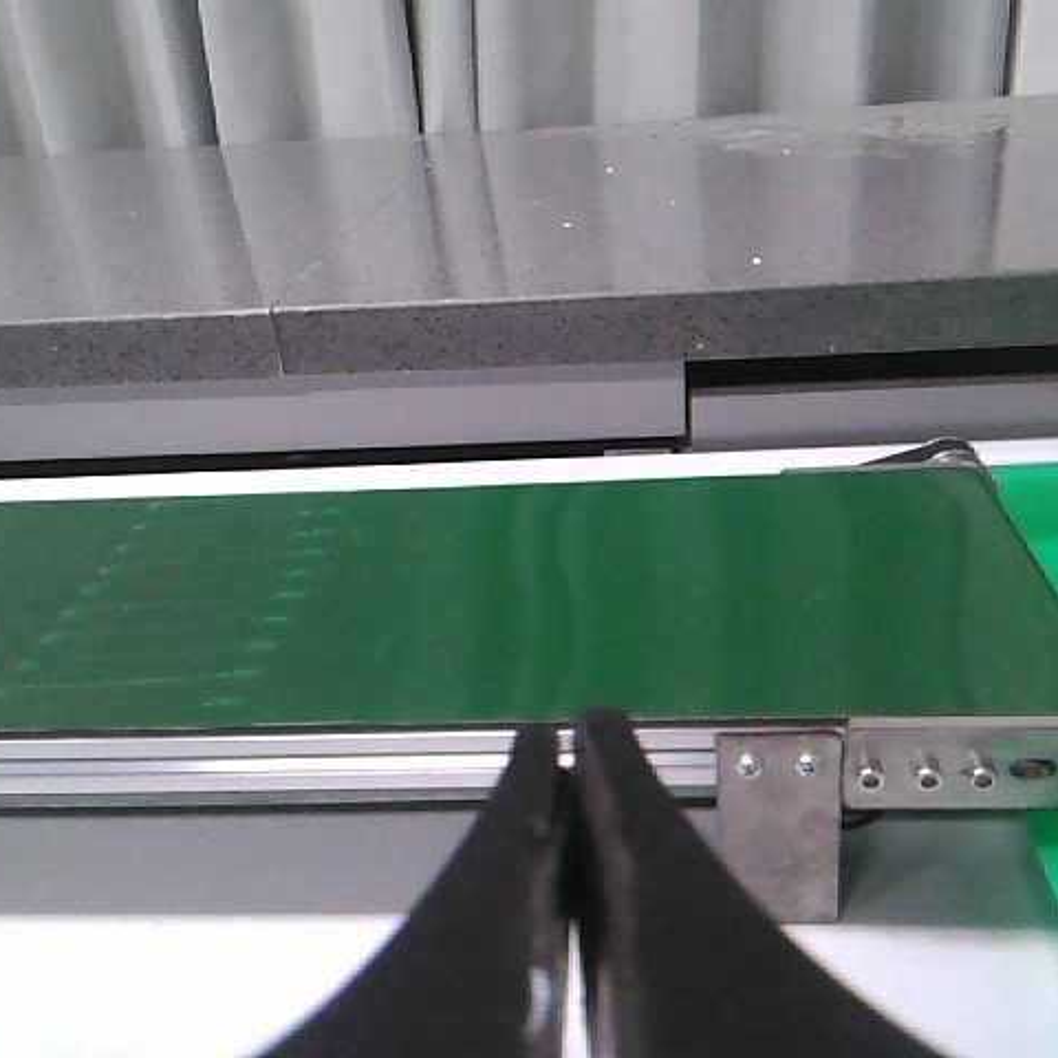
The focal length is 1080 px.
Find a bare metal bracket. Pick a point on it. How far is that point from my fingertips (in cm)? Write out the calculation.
Where the fingertips would meet: at (589, 801), depth ≈ 11.7 cm
Bare metal bracket: at (776, 776), depth ≈ 29.8 cm
Ahead = object depth − fingertip depth = 29.8 − 11.7 = 18.1 cm
Right of the fingertips ≈ 5.6 cm
Down from the fingertips ≈ 4.3 cm
Distance = √(ahead² + right² + down²) = √(18.1² + 5.6² + 4.3²) = 19.4 cm
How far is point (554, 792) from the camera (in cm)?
9.5
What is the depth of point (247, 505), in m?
0.435
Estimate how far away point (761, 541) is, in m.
0.382
